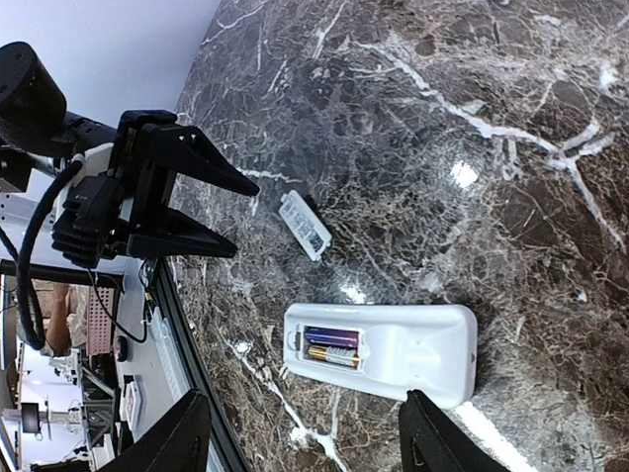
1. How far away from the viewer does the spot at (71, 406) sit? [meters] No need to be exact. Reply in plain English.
About 2.46 metres from the camera.
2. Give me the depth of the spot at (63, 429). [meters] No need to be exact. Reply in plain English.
2.16 metres or so.
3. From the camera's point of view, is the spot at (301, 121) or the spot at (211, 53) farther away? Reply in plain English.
The spot at (211, 53) is the more distant one.
